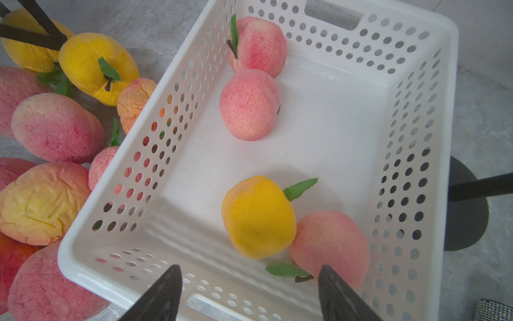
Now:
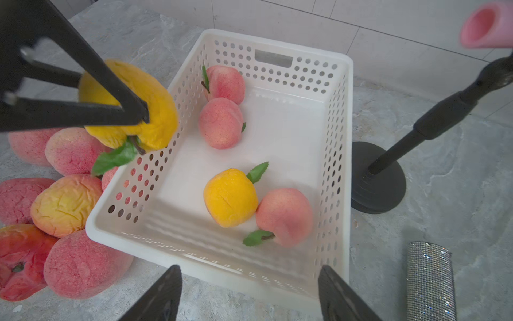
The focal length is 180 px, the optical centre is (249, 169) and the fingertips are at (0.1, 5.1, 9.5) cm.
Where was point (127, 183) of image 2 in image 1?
[120, 188]
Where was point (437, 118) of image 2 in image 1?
out of view
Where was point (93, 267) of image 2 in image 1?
[73, 302]
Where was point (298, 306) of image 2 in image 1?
out of view
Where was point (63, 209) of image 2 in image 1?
[35, 216]
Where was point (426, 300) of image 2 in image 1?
out of view
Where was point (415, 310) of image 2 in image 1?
out of view
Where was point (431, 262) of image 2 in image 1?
out of view
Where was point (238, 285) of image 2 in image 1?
out of view
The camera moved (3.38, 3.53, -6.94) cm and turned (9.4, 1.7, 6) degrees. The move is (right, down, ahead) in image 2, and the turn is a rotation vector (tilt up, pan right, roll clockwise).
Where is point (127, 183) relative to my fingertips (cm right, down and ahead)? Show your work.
In image 1: (120, 188)
Lens distortion: small
Without the rotation = (120, 188) rotated by (-9.4, -1.7, -6) degrees = (111, 234)
Shift in y = 234 - 183 = 51 px
Pixels from centre = 234 - 169 = 65 px
Depth = (focal length · move down - pixels from centre · move ahead) / shift = (180 · 3.53 - 65 · (-6.94)) / 51 = (635.4 - (-451.1)) / 51 = 1086.5 / 51 = 21.3 cm
Right of the camera = (x - centre x) · depth / focal length = (127 - 249) · 21.3 / 180 = -14.4 cm
Down from the camera = (y - centre y) · depth / focal length = (183 - 169) · 21.3 / 180 = 1.7 cm
Offset = (right, down, depth) - fingertips = (-14.4, 1.7, 21.3) - (0.1, 5.1, 9.5) = (-14.5, -3.4, 11.8) cm
Between the fingers? no
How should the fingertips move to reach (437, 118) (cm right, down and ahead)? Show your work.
In image 1: out of view, so can't triangulate
Depth by eye ≈ 17.6 cm
Right of the camera ≈ 18.5 cm
Down from the camera ≈ -4.7 cm
Offset = (right, down, depth) - fingertips = (18.5, -4.7, 17.6) - (0.1, 5.1, 9.5) = (18.4, -9.8, 8.1) cm
Between the fingers? no
